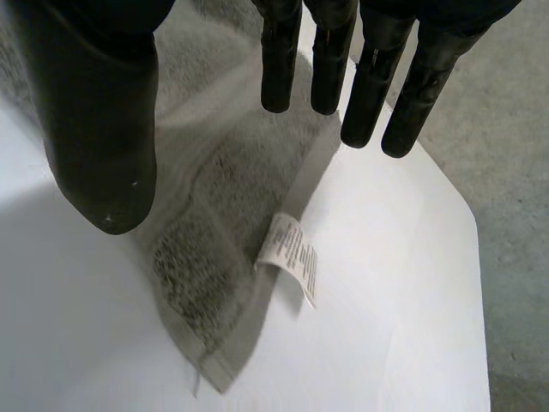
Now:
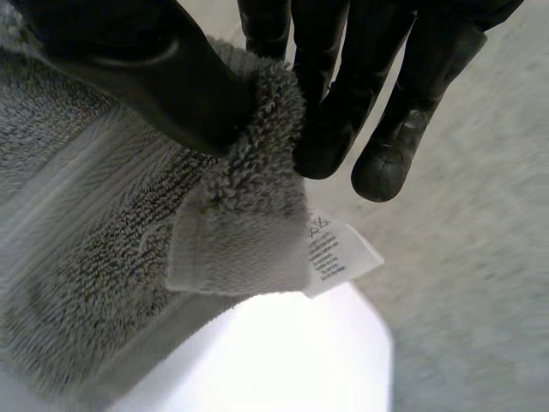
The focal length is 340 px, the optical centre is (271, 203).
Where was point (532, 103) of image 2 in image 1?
out of view
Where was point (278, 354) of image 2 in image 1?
[369, 192]
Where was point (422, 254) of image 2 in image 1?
[527, 114]
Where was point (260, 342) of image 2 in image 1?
[350, 175]
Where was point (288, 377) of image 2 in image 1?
[382, 216]
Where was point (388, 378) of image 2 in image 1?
[476, 251]
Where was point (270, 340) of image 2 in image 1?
[360, 177]
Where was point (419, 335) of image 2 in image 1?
[508, 214]
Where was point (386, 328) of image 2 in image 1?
[468, 207]
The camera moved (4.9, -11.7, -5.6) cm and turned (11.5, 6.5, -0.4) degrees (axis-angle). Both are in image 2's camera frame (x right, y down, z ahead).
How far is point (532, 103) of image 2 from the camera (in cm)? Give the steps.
Match in image 1: out of view, so can't triangulate
Depth ~ 49.5 cm
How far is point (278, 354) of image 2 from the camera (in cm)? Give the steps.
Match in image 1: (369, 192)
Lens distortion: small
Without the rotation = (369, 192) rotated by (-11.5, -6.5, 0.4) degrees = (329, 261)
Shift in y = 261 - 354 = -93 px
Pixels from centre = 261 - 203 = 58 px
Depth = (focal length * move down - pixels from centre * move ahead) / shift = (340 * (-11.7) - 58 * (-5.6)) / (-93) = (-3978 - (-324.8)) / (-93) = -3653.2 / (-93) = 39.3 cm
